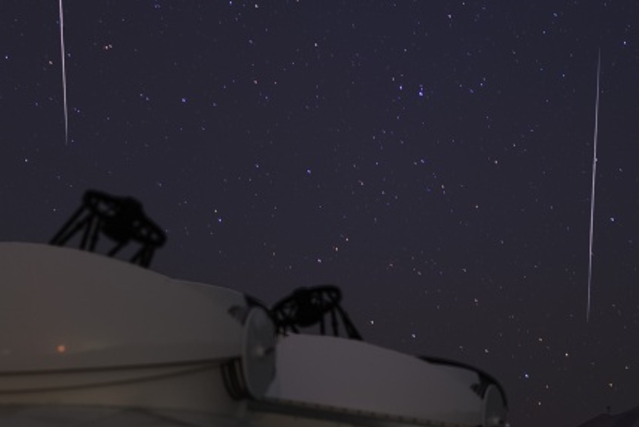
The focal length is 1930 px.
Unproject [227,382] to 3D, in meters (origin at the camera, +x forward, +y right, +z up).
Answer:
(21.91, -1.03, -1.91)

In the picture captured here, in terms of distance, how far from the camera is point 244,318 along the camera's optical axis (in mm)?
21907

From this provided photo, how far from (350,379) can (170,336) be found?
523 centimetres

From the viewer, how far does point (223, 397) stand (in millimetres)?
21995

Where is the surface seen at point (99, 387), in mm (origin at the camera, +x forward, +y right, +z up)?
(21250, -2404, -1900)

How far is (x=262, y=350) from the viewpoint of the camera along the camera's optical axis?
2224 cm

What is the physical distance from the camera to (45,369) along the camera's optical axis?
21.1 metres

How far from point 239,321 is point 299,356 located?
435 centimetres

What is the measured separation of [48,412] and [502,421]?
353 inches

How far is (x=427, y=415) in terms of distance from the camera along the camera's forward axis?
26.3 m

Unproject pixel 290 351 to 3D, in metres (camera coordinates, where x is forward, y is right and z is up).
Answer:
(26.13, -0.39, -1.86)

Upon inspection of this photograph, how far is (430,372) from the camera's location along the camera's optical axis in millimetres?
26591

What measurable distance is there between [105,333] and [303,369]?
5.20 meters

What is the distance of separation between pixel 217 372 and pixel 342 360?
454 cm

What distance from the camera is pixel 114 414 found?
2070 centimetres

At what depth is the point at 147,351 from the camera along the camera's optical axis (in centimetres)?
2119

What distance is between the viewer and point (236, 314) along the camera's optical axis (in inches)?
859

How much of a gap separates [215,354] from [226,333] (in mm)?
266
